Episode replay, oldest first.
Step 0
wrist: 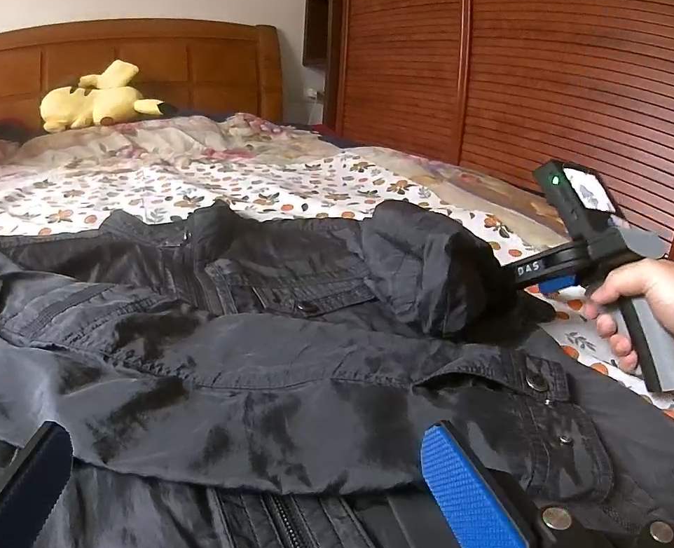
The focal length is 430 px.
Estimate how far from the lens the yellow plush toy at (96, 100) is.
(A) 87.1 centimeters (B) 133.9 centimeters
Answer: B
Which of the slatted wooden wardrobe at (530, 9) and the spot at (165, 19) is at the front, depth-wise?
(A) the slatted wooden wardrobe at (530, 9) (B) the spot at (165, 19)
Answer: A
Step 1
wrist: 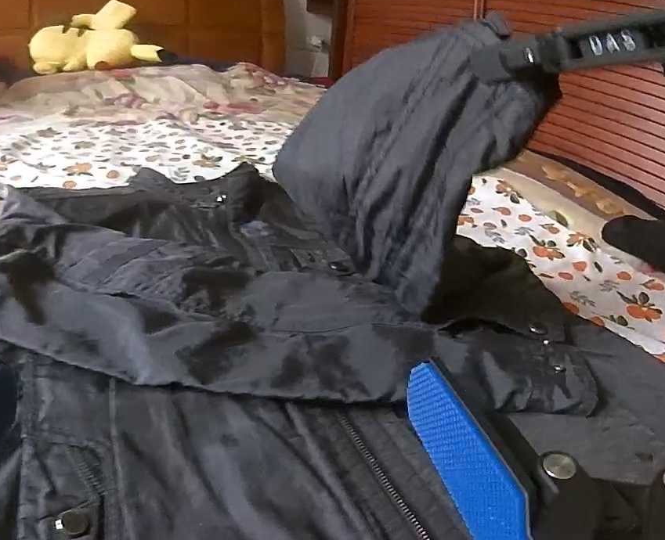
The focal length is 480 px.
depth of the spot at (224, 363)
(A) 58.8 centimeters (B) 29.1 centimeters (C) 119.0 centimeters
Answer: B
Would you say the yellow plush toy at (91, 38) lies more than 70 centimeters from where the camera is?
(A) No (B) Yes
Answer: B
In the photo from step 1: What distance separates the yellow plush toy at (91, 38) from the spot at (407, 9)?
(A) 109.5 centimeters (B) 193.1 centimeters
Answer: A
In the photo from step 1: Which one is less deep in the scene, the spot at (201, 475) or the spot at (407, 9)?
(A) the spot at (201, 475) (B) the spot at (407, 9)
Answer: A
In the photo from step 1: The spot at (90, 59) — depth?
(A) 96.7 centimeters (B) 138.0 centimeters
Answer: B
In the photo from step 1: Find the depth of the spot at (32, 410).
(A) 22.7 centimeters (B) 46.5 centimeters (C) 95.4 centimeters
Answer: A
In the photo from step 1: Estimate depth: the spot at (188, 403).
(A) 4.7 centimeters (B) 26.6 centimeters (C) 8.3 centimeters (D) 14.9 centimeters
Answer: B
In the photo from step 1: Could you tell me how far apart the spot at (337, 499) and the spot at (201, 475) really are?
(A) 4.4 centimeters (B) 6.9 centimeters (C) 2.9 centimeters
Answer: B
